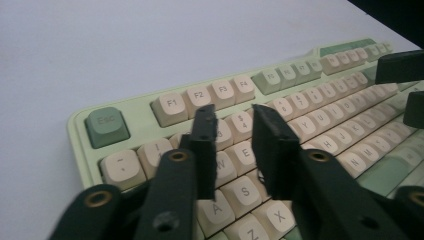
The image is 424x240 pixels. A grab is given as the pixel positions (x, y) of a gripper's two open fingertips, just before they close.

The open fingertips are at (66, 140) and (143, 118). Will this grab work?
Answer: Yes

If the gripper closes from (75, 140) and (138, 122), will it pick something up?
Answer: Yes

